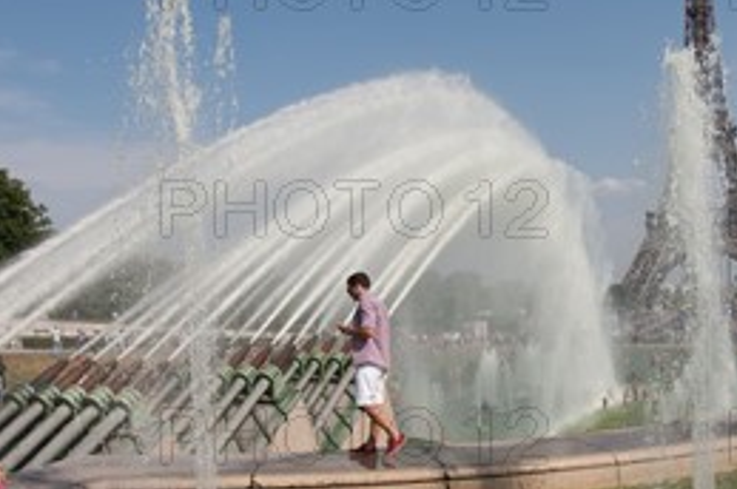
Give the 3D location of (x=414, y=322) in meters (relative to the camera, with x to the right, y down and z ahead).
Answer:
(2.94, 4.96, 54.83)

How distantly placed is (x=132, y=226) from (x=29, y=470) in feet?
18.3

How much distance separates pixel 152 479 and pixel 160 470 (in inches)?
10.8

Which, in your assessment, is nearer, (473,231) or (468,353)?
(473,231)

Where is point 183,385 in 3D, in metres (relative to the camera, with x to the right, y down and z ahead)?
(-2.59, 2.02, 12.64)

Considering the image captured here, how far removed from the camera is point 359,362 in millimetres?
8371

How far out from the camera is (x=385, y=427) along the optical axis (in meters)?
8.37

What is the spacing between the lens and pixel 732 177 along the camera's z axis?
4939 cm

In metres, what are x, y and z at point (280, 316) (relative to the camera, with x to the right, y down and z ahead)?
(-1.55, 1.33, 15.97)

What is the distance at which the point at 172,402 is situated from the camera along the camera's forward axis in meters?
11.6

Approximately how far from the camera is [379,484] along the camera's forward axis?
8245mm

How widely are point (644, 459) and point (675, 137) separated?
348 centimetres

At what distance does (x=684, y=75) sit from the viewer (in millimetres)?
9367

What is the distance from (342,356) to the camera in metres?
14.4

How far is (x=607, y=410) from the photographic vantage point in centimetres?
1984

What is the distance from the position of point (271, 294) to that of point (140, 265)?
86.5 inches

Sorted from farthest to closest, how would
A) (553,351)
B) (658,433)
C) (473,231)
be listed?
(553,351), (473,231), (658,433)

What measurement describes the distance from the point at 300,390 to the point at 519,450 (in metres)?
4.28

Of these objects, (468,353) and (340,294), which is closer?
(340,294)

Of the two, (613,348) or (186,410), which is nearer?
(186,410)

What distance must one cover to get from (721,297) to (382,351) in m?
3.74

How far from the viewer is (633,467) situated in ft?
29.5

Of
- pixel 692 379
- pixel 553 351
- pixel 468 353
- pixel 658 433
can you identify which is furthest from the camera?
pixel 468 353
